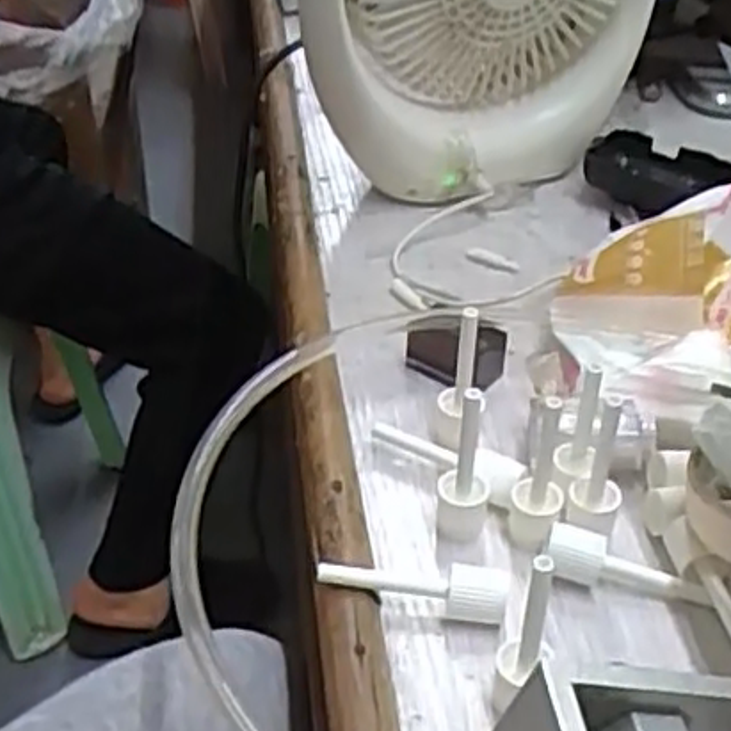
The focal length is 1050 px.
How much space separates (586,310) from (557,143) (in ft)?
0.56

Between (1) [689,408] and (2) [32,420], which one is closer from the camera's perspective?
(1) [689,408]

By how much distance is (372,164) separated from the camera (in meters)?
0.57

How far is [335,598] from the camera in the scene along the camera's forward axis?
359 mm

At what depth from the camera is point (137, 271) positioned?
1.05 m

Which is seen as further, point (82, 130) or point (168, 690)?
point (82, 130)

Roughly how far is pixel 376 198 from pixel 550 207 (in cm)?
10.0

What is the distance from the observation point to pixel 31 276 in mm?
1065

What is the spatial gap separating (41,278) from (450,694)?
825 mm

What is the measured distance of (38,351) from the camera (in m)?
1.48

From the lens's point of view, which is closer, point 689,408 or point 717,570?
point 717,570

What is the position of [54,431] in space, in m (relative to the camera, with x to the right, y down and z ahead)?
(-0.427, 0.090, 1.490)

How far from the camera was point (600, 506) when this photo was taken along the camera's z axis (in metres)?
0.38

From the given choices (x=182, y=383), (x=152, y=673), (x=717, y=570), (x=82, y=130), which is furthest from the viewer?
(x=82, y=130)

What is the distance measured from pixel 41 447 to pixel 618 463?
3.973 feet

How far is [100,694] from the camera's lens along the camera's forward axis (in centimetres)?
39.7

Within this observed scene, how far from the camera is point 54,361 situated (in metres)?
1.48

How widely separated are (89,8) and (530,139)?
1009 mm

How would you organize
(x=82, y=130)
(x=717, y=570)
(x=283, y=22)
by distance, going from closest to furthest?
(x=717, y=570) → (x=283, y=22) → (x=82, y=130)

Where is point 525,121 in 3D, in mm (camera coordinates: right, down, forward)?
(91, -138, 591)

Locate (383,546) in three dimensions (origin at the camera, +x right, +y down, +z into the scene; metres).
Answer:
(0.007, 0.067, 0.390)

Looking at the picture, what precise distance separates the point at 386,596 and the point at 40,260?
78.5cm

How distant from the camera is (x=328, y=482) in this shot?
0.40m
